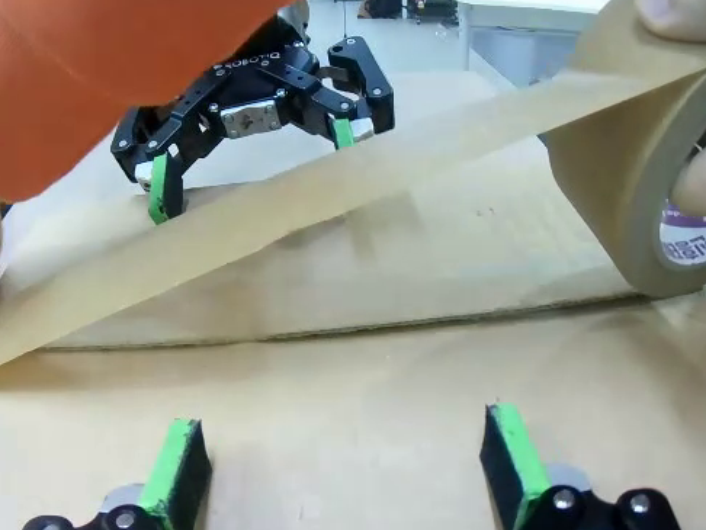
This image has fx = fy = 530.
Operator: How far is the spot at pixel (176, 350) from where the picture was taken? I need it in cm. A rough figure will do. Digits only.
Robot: 19
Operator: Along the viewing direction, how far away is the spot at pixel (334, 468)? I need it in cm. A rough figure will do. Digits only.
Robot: 14
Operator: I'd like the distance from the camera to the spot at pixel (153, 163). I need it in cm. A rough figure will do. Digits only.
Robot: 25
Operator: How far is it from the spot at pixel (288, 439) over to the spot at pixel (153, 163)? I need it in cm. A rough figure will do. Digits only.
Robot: 16
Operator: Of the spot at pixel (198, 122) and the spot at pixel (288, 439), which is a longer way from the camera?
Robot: spot at pixel (198, 122)
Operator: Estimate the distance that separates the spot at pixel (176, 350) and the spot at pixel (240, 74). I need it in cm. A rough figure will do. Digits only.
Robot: 15
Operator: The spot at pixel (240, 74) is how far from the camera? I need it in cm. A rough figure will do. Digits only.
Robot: 26
